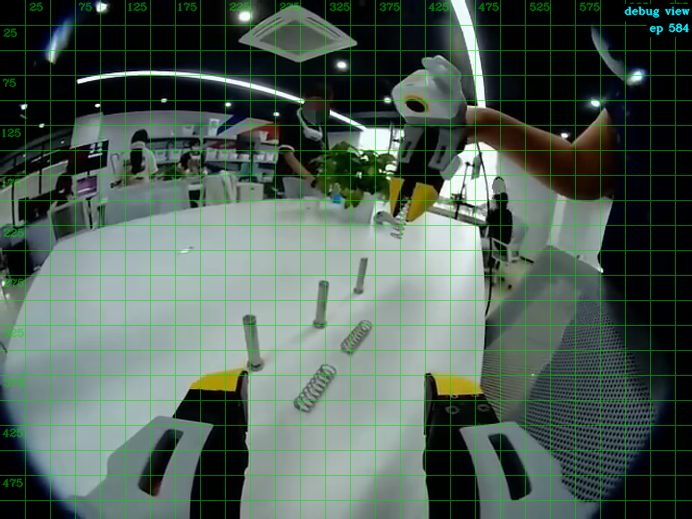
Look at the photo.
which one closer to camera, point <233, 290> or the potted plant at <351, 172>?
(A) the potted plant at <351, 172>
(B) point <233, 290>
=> B
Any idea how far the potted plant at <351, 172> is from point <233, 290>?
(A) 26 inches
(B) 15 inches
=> A
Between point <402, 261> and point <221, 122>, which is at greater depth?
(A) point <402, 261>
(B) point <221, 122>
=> B
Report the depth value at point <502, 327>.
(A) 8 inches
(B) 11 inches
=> B
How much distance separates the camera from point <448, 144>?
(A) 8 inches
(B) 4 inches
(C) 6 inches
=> A
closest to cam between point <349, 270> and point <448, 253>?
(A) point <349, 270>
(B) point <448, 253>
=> A
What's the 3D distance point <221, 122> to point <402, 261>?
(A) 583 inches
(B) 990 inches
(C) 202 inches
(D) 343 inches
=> C
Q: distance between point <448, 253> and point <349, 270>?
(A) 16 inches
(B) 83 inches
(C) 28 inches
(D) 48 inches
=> A
